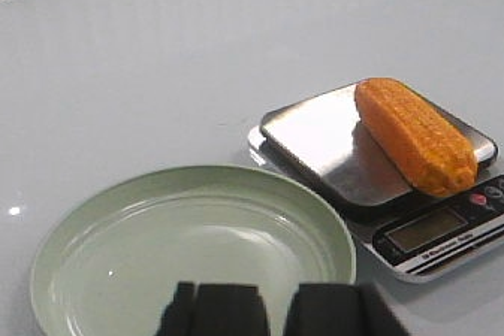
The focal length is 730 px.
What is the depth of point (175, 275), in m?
0.472
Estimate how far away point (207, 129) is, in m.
0.631
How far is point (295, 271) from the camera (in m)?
0.474
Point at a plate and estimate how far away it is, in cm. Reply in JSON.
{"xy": [204, 223], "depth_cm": 51.3}
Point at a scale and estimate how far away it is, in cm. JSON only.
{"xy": [316, 141], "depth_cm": 54.4}
